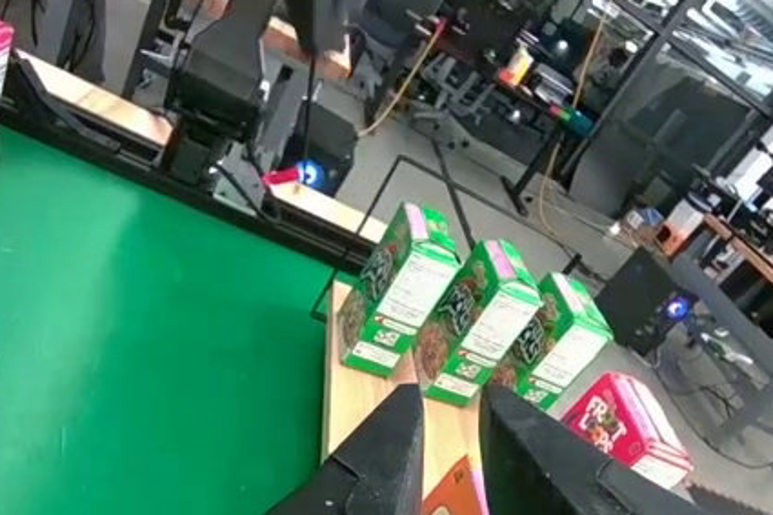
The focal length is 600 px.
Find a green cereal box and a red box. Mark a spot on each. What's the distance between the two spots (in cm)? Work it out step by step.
Green cereal box: at (413, 264), depth ~ 41.7 cm
Red box: at (615, 417), depth ~ 38.8 cm
Gap across the image ~ 16.7 cm
Depth gap = 41.7 - 38.8 = 2.9 cm
Straight-line distance = sqrt(gap across the image**2 + depth gap**2) = sqrt(16.7**2 + 2.9**2) = 16.9 cm
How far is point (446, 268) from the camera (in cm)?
42.0
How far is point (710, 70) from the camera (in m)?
4.491
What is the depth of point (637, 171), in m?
4.862
